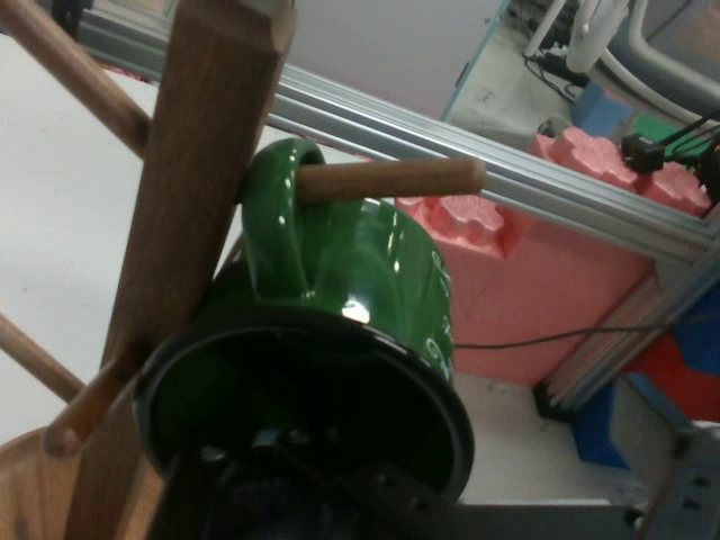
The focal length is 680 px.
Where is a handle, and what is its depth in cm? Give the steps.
Pixel: (278, 276)
Edges: (268, 299), (287, 140)
Apparent size = sqrt((287 - 268)**2 + (299 - 140)**2) = 160 px
Physical size ~ 4.1 cm
Distance = focal length * physical size / apparent size = 680 * 4.1 / 160 = 17.4 cm
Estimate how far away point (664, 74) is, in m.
1.718
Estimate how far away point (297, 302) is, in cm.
16.5
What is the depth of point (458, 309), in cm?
133.7
